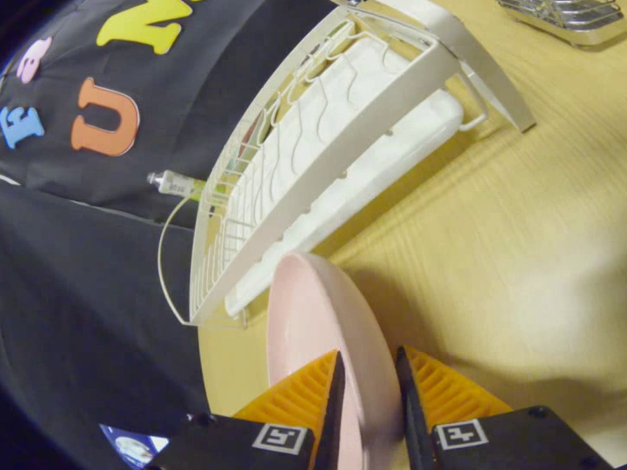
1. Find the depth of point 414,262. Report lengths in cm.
18.0 cm
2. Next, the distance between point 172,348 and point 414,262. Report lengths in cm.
107.1 cm
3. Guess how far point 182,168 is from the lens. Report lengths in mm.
888 mm
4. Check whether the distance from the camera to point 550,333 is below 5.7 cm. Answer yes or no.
No
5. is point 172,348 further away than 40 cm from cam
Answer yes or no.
Yes
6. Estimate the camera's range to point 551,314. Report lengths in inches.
3.7 in
